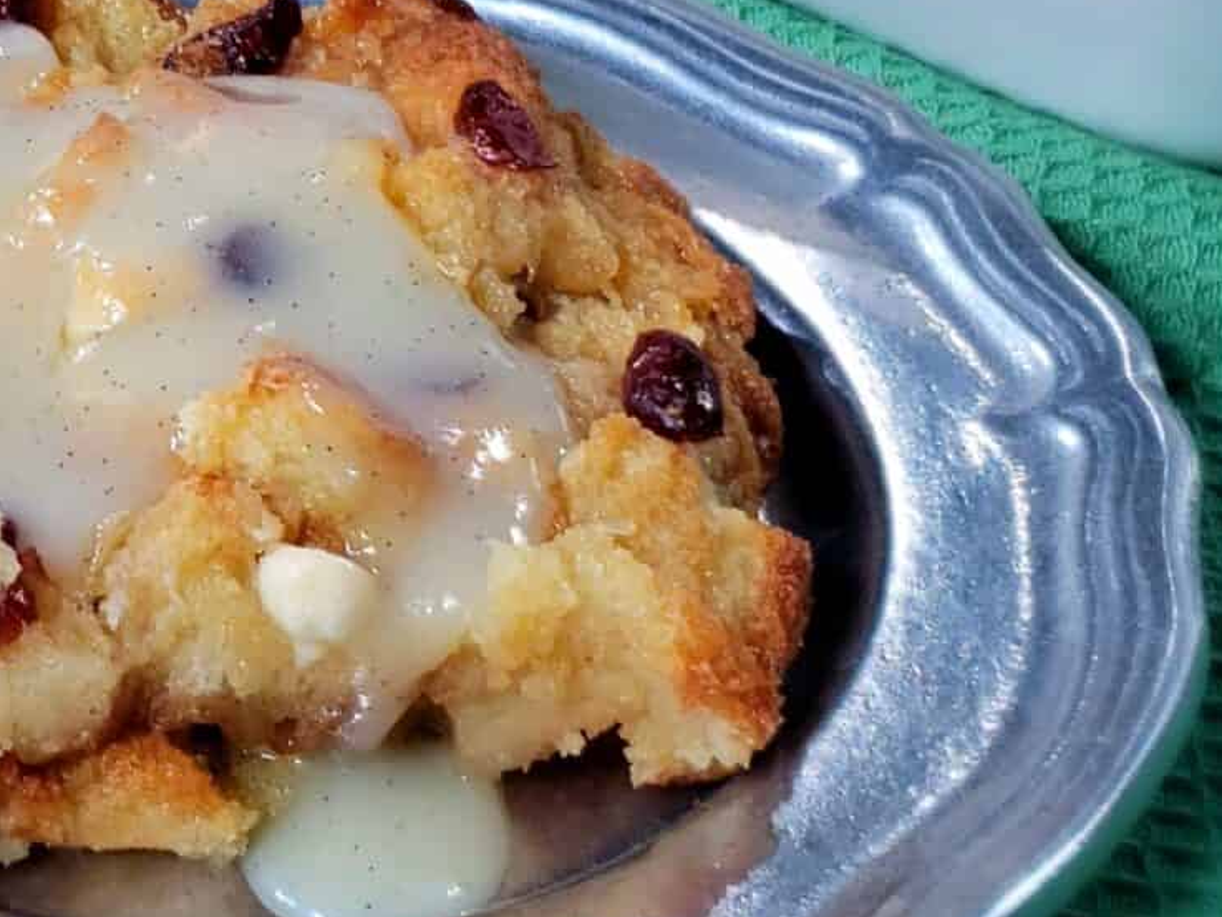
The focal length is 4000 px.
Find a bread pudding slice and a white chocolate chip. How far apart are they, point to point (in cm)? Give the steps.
Bread pudding slice: at (211, 417), depth ≈ 36.4 cm
White chocolate chip: at (314, 596), depth ≈ 35.7 cm
Offset in the image plane ≈ 1.8 cm
Depth offset = 36.4 − 35.7 = 0.7 cm
Straight-line distance = √(offset in the image plane² + depth offset²) = √(1.8² + 0.7²) = 1.9 cm
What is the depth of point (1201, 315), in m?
0.46
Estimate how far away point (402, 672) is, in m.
0.36
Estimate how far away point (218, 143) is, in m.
0.39
